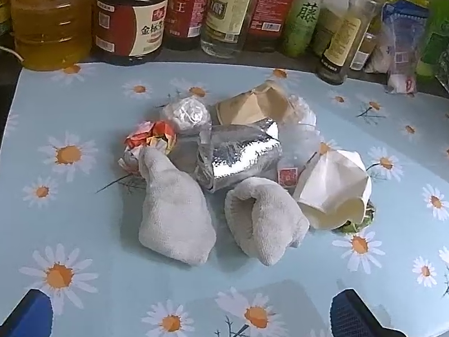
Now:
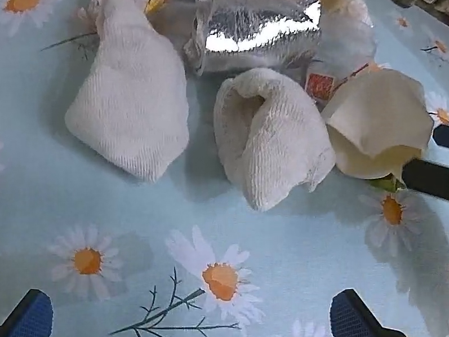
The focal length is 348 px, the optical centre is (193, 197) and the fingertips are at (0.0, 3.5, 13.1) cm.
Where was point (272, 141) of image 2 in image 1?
[268, 224]
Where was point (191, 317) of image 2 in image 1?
out of view
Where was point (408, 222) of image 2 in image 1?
[374, 248]
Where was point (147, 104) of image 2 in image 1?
[188, 218]
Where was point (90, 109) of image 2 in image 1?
[157, 229]
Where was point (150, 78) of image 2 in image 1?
[187, 202]
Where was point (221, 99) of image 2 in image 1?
[228, 204]
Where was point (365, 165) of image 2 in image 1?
[330, 220]
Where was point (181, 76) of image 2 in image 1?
[201, 195]
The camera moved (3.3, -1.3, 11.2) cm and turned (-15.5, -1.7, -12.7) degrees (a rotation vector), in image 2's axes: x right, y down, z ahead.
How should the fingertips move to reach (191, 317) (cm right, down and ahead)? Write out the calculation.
Match in image 1: out of view, so can't triangulate
Depth by eye ~ 18.5 cm
Right of the camera ~ -0.1 cm
Down from the camera ~ 6.7 cm
Offset = (right, down, depth) - fingertips = (-0.1, 6.7, 18.5) - (0.0, 3.5, 13.1) = (-0.1, 3.2, 5.4) cm
Is that point where the fingertips would close? no
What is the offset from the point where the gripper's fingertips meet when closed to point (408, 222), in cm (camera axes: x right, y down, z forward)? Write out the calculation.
Match in image 1: (374, 248)
Lens distortion: too large to triangulate
Depth by eye ~ 24.1 cm
Right of the camera ~ 17.3 cm
Down from the camera ~ 2.0 cm
Offset = (right, down, depth) - fingertips = (17.3, 2.0, 24.1) - (0.0, 3.5, 13.1) = (17.3, -1.5, 11.0) cm
Is that point where the fingertips would close? no
